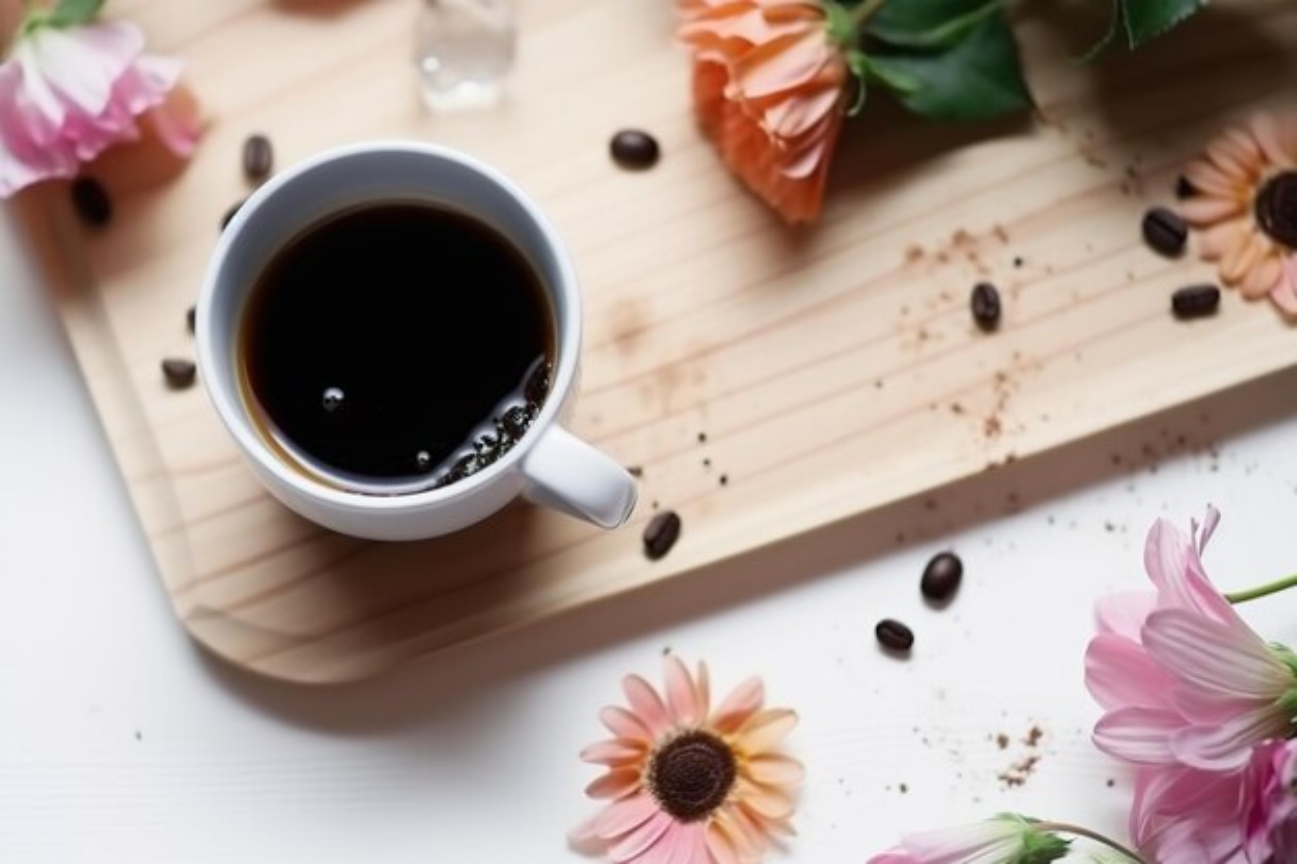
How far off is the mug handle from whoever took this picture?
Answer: around 25.5 inches
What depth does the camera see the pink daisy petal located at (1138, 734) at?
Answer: around 27.3 inches
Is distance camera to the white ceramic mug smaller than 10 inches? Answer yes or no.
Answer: no
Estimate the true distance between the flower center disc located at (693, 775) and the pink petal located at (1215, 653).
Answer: around 5.1 inches
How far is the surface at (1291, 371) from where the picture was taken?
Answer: around 29.1 inches
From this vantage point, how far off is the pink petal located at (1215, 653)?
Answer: around 26.5 inches
